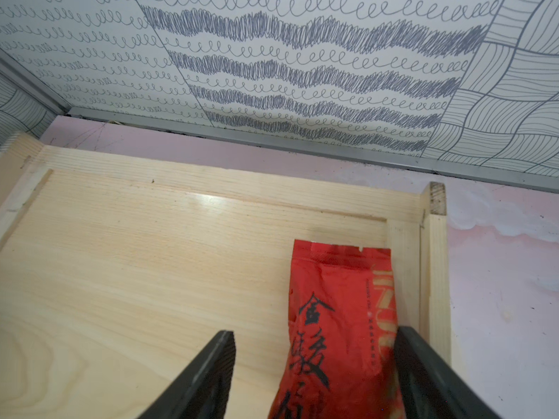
### need to line up on the red bag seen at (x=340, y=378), how much each way
I need it in cm. Count right and up as positive.
(1.0, -0.5)

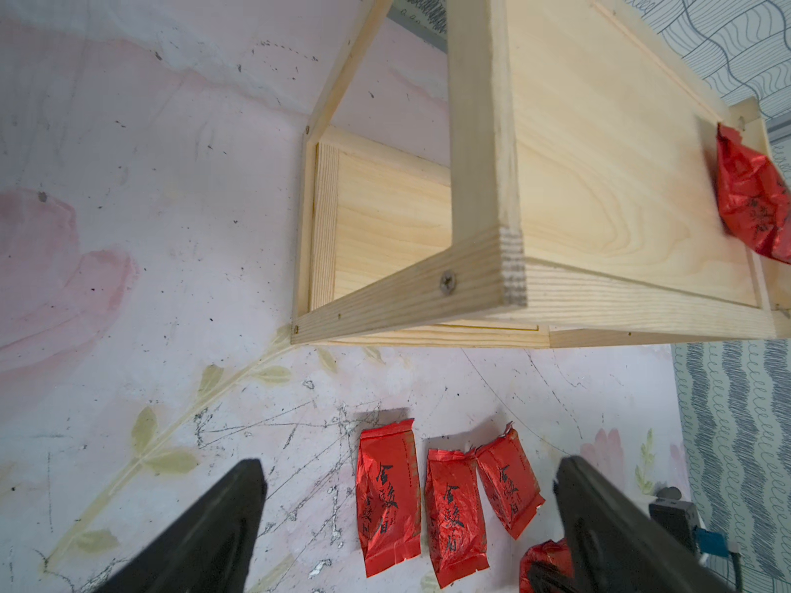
### need to line up on the red tea bag seen at (x=388, y=483), how much each way
I need it in cm. Count right and up as positive.
(-1.8, -16.8)

